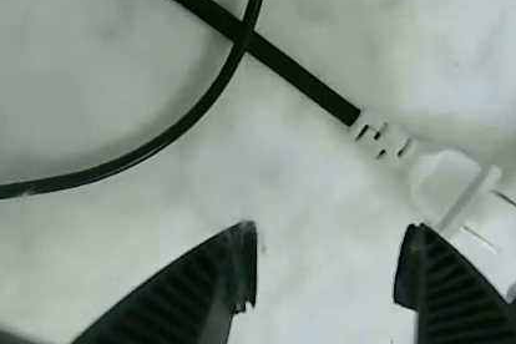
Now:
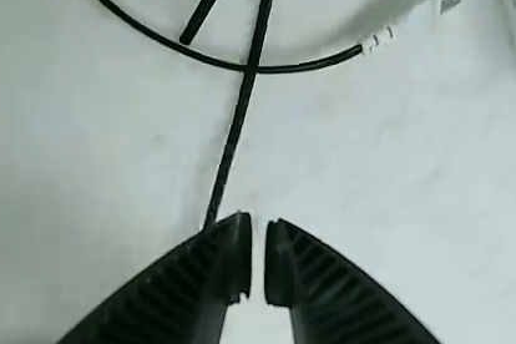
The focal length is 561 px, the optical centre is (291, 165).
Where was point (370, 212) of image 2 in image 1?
out of view
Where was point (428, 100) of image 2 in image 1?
out of view
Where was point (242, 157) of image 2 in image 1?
out of view
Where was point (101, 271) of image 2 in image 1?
out of view
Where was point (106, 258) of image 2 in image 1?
out of view
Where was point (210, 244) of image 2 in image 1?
on the gripper
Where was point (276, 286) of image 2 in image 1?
on the gripper
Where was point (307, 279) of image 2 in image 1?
on the gripper
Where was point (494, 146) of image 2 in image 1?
out of view
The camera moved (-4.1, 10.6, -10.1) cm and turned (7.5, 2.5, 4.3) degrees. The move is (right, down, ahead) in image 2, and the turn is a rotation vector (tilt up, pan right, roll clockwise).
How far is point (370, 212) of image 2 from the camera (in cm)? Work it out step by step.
Match in image 1: out of view, so can't triangulate
Depth by eye: about 26.5 cm
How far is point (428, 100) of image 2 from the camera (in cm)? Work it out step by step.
Match in image 1: out of view, so can't triangulate
Depth by eye: about 26.1 cm
